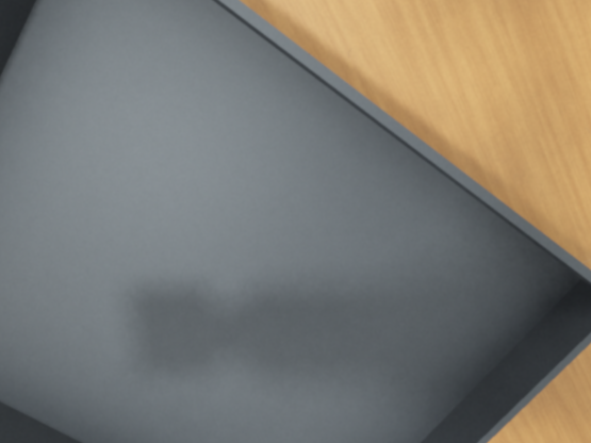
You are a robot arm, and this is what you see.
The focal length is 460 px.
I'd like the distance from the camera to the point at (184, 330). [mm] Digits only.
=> 176
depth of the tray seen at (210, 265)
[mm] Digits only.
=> 169
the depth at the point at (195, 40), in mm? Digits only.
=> 148
